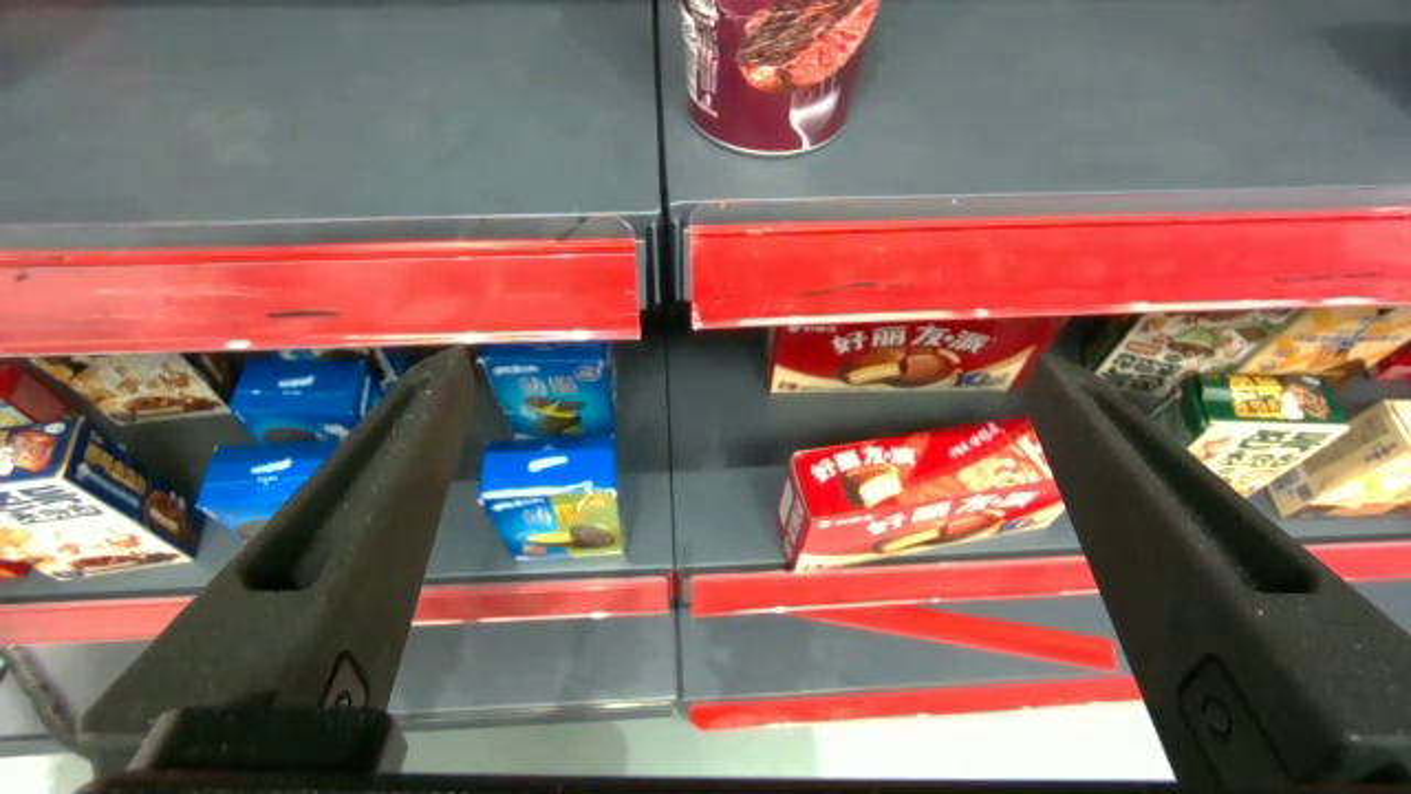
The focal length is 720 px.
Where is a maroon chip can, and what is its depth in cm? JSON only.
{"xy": [772, 47], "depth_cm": 29.0}
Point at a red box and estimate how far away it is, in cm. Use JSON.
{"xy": [889, 497], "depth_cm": 55.5}
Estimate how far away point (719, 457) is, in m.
0.681
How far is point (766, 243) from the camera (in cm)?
31.6
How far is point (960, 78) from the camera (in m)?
0.361
